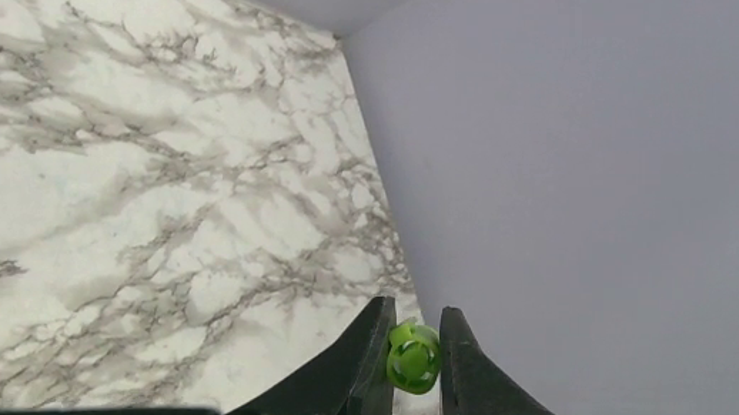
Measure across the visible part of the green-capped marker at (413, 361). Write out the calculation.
Physical size: about 1.6 cm
Edges: (410, 393), (418, 325)
Apparent size = sqrt((418 - 410)^2 + (393 - 325)^2) = 68 px
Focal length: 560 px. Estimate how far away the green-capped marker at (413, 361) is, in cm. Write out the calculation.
Distance = focal length * physical size / apparent size = 560 * 1.6 / 68 = 13.2 cm
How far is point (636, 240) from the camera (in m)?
0.78
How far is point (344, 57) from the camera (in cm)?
92.8
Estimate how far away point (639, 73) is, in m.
0.76
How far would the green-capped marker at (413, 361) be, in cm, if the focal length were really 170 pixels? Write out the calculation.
Distance = focal length * physical size / apparent size = 170 * 1.6 / 68 = 4.0 cm
